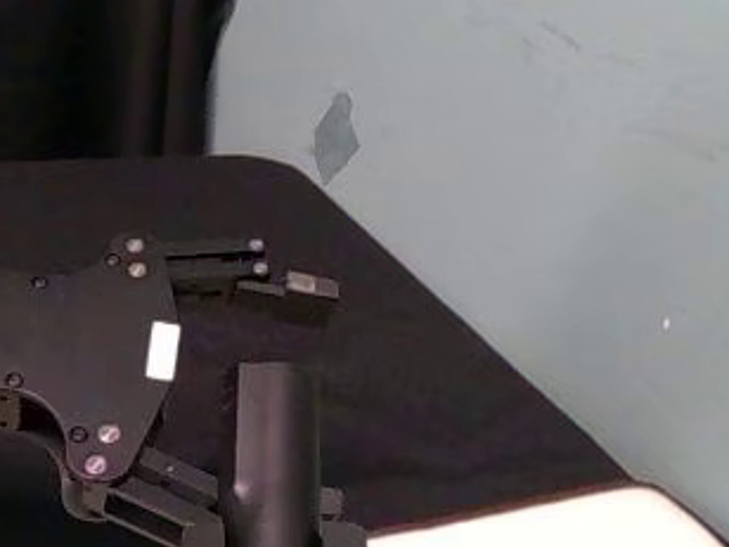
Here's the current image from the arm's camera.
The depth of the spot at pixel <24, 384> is 0.252 m.
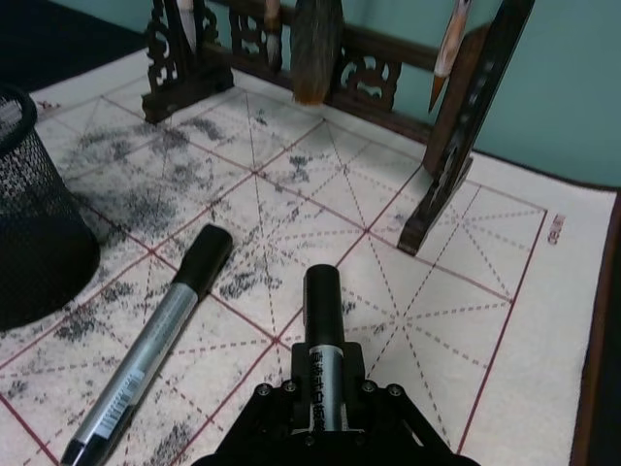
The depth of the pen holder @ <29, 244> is 0.174 m.
